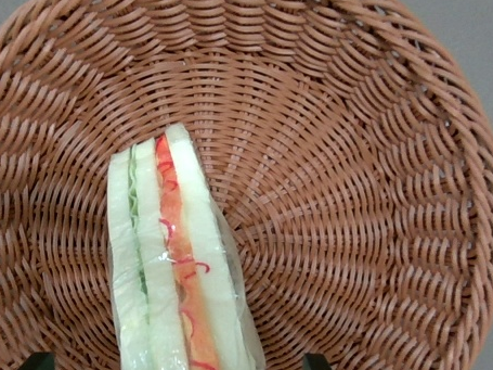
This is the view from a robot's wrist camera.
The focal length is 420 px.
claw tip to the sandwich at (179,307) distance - 0.9 in
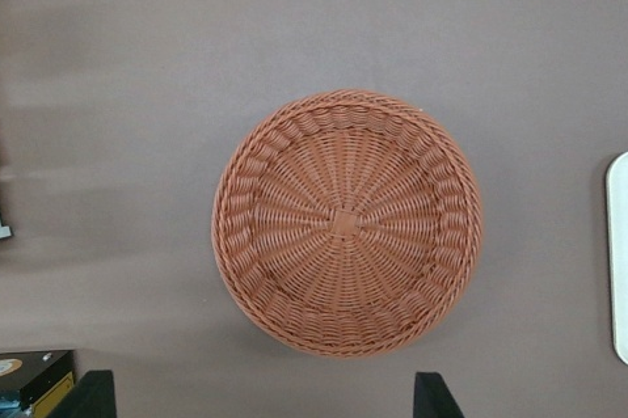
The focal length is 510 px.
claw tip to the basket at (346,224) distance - 17.1 in
